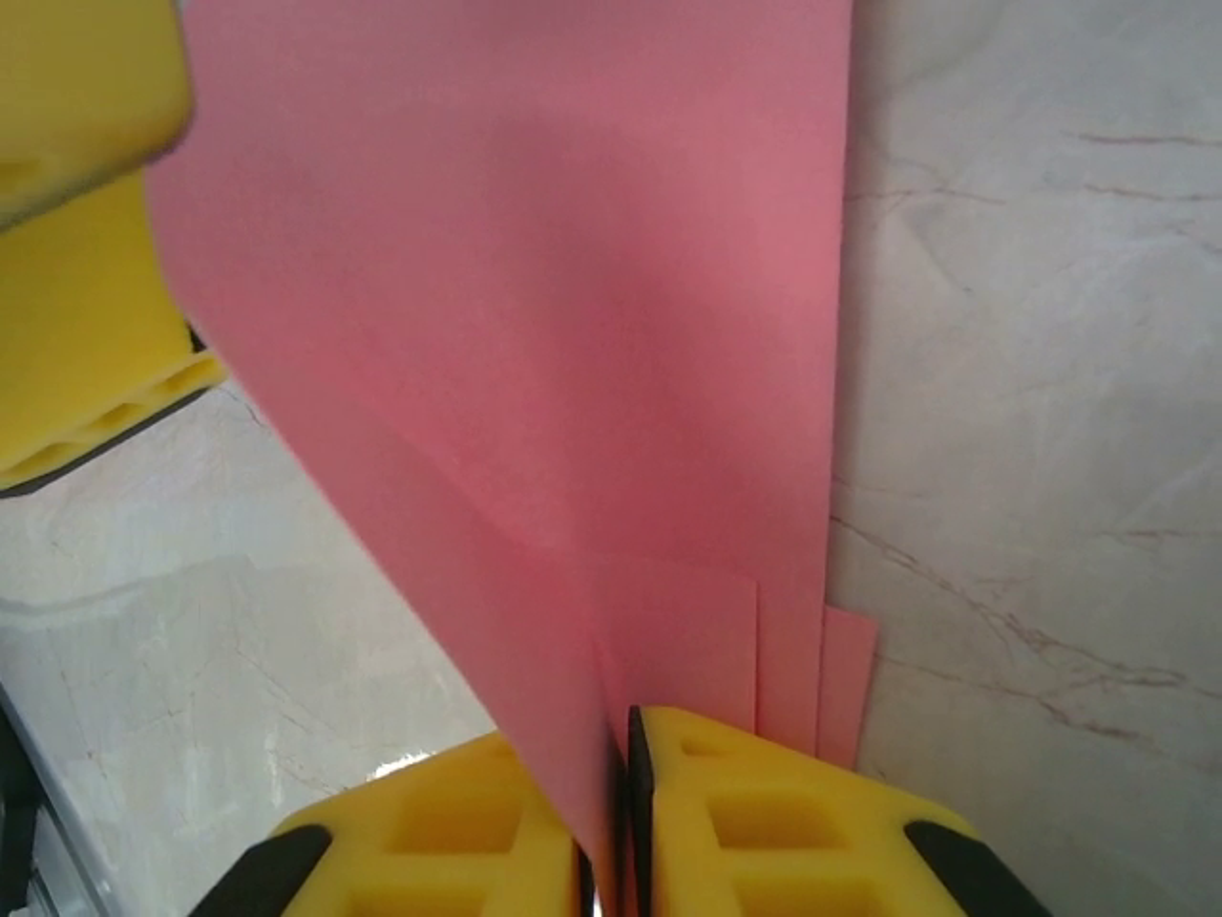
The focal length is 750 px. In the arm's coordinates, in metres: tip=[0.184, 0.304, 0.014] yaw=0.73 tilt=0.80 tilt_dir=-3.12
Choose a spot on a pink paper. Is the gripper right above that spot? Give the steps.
Pink paper: pixel (850, 635)
Spot straight below the gripper: (614, 744)
Error right in the picture ≈ 0.029 m
Error up in the picture ≈ 0.016 m
Picture right, in the arm's axes = (cos(yaw), sin(yaw)) = (cos(0.73), sin(0.73)) = (0.745, 0.667)
Picture up, in the arm's axes = (-sin(yaw), cos(yaw)) = (-0.667, 0.745)
Move = error right * picture right + error up * picture up = 0.029 * (0.745, 0.667) + 0.016 * (-0.667, 0.745) = (0.011, 0.031) m
Target = tip + move = (0.184, 0.304) + (0.011, 0.031) = (0.195, 0.335) m
Length of the move = sqrt(0.011^2 + 0.031^2) = 0.033 m
Lined up (within 0.02 m)? 0.033 >= 0.02, so no
